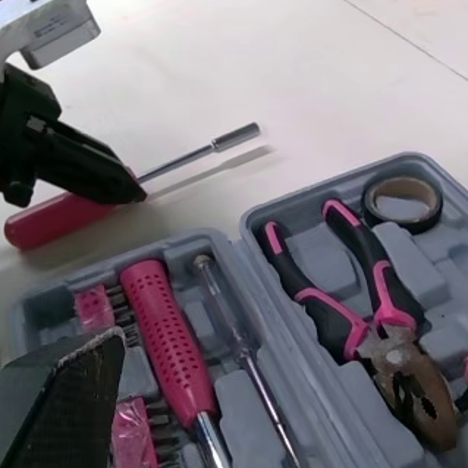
the tape roll at (407, 201) grasp width:
4 cm.
the tape roll at (407, 201) distance from viewpoint:
33 cm.
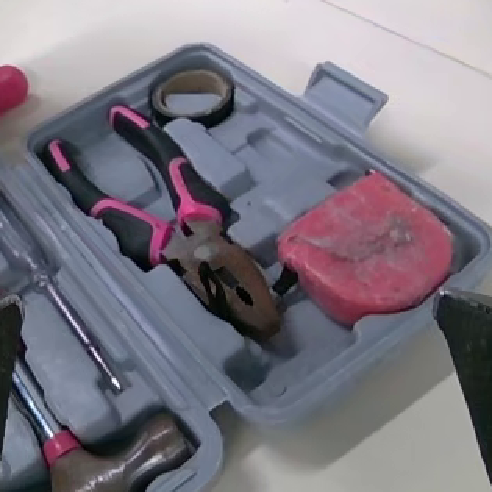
the tape roll at (197, 80) distance from viewpoint:
33 cm.
